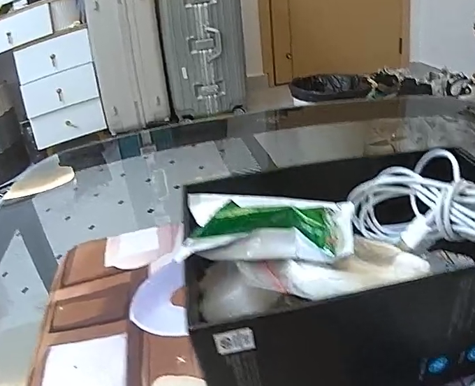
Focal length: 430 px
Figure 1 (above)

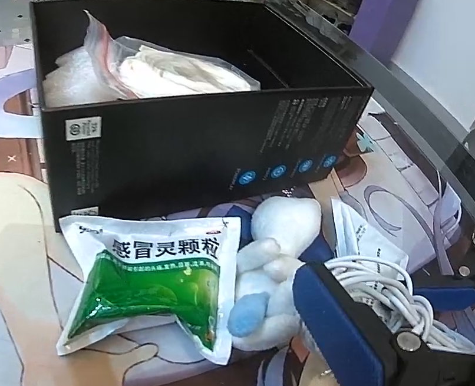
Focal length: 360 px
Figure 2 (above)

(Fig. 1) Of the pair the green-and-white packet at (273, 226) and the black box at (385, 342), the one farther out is the green-and-white packet.
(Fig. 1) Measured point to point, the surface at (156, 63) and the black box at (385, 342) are 180.5 cm apart.
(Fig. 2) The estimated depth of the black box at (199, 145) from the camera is 15.6 cm.
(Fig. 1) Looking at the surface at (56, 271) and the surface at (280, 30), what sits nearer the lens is the surface at (56, 271).
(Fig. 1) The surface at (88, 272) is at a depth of 30.9 cm.
